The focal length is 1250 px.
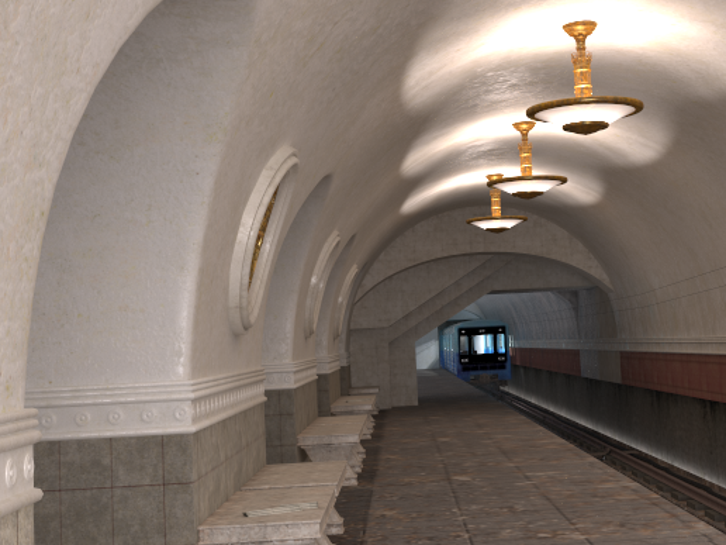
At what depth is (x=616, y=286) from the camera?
2427 cm

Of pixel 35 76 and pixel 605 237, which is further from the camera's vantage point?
pixel 605 237

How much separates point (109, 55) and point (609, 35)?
7847 mm

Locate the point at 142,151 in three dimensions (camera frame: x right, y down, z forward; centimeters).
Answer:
(-105, -58, 607)

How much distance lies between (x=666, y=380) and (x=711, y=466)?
2.68 metres

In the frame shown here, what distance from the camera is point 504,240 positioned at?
24847 mm

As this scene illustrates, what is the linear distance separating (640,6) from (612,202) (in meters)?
9.73

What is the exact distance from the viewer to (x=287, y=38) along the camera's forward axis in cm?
622

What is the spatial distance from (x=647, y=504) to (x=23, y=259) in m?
7.23

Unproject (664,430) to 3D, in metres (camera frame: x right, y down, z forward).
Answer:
(5.36, 2.81, 21.93)

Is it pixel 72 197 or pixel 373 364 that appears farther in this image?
pixel 373 364

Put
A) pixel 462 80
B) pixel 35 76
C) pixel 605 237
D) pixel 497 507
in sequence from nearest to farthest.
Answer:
pixel 35 76
pixel 497 507
pixel 462 80
pixel 605 237

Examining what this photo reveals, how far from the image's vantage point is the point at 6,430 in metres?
3.34

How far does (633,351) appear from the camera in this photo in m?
23.8

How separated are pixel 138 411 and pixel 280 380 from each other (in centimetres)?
601

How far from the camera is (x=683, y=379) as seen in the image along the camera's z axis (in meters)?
19.8

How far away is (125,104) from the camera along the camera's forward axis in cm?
590

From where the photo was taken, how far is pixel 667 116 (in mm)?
13392

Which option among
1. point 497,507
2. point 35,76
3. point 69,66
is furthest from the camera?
point 497,507

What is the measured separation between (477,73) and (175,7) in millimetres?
6743

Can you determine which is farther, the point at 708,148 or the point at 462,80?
the point at 708,148

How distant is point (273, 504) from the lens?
23.1 ft

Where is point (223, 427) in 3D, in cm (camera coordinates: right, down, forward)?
(-80, 89, 737)
